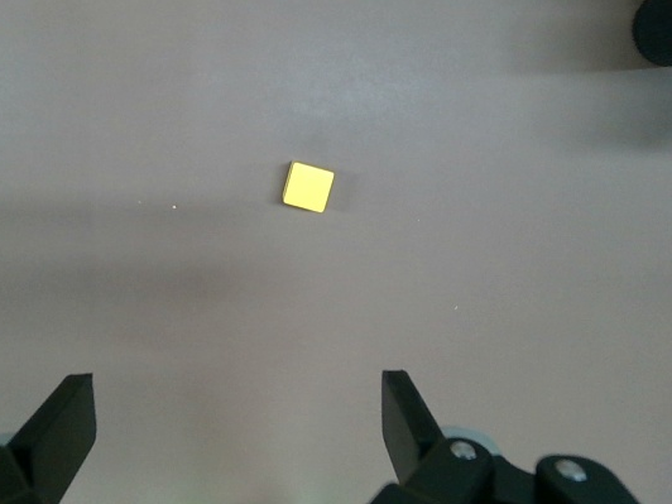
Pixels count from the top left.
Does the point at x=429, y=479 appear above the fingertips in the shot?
no
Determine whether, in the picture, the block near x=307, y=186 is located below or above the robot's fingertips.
above
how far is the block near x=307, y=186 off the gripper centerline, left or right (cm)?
right by 5.9
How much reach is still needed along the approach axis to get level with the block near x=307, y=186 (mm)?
433
